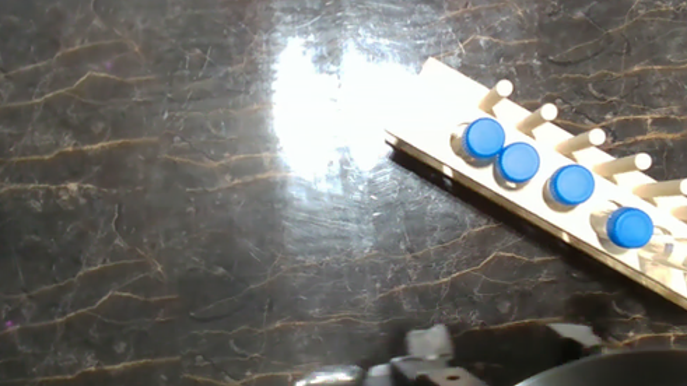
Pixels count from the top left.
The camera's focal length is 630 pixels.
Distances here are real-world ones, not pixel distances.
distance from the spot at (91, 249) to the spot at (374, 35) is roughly 0.24 m
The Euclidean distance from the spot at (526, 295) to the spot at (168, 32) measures 0.30 m.
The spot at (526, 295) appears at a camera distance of 0.42 m.
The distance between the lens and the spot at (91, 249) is 0.43 m.
